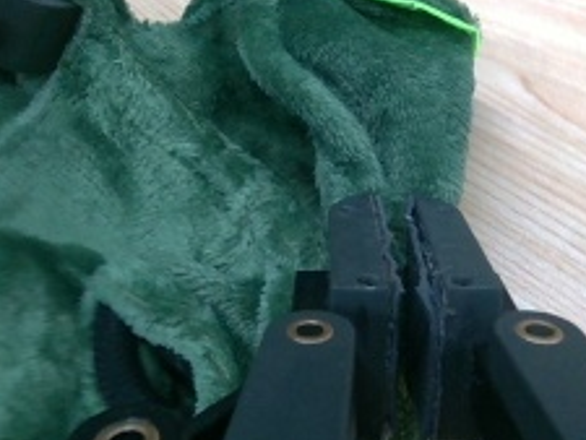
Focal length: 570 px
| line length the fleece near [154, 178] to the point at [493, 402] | 9.7 centimetres. |
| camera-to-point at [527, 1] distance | 18.7 centimetres. |
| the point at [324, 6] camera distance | 12.7 centimetres. |
